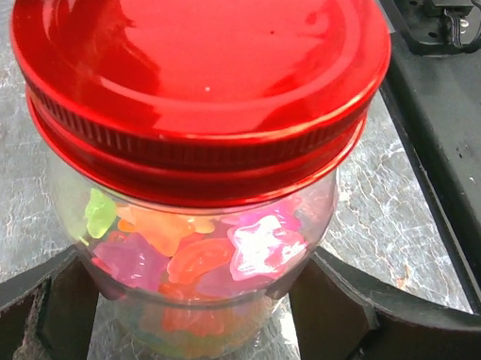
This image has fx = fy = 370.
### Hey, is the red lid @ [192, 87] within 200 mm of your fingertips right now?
Yes.

